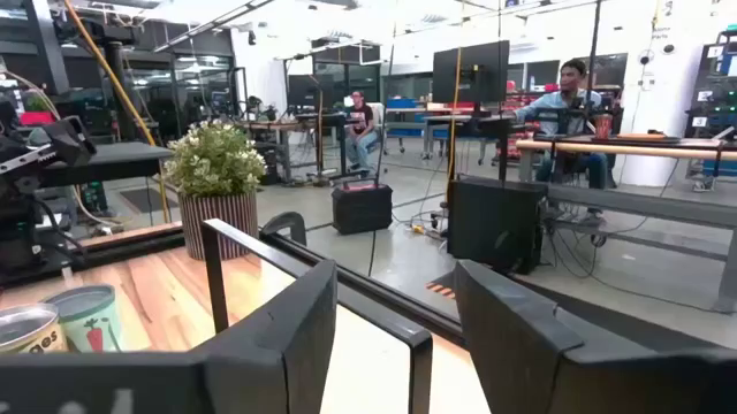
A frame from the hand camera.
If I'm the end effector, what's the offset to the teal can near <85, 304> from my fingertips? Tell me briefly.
0.285 m left, 0.157 m down and 0.209 m forward to get there.
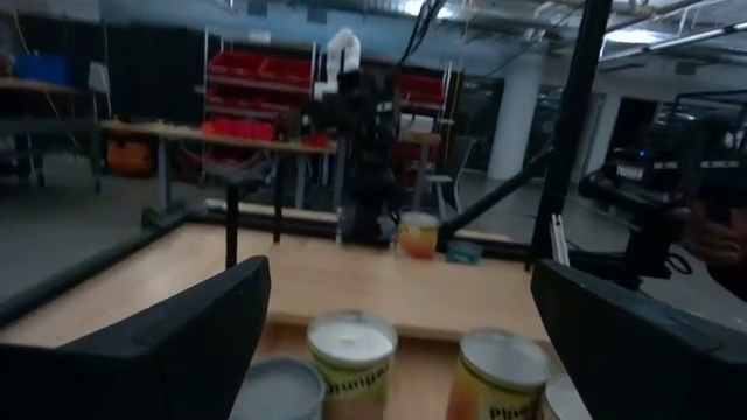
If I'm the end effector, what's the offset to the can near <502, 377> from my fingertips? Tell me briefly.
0.075 m right, 0.136 m down and 0.105 m forward to get there.
